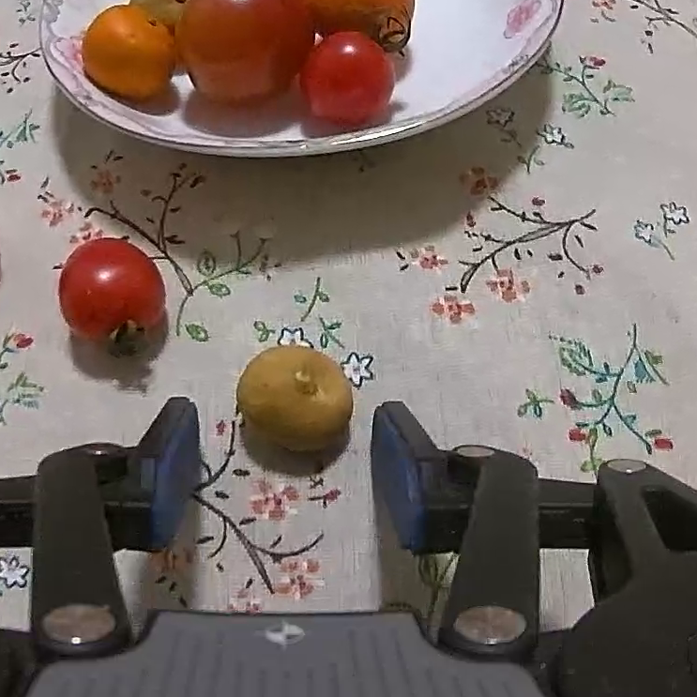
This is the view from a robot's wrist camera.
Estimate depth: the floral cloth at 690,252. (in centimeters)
Relative to the camera, the floral cloth at 690,252 sits at a depth of 18.2 centimeters.
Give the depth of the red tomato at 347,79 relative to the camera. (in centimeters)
The range from the camera to the red tomato at 347,79 is 19.6 centimeters.
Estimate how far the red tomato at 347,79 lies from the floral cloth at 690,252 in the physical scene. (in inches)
The segment joining the floral cloth at 690,252 and the red tomato at 347,79 has a length of 4.5 inches.
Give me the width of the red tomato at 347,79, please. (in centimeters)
The red tomato at 347,79 measures 2.7 centimeters across.
